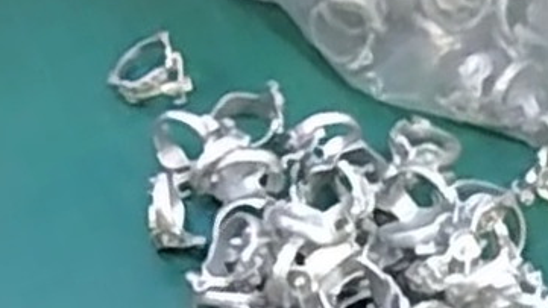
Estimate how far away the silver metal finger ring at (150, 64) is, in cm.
40.7
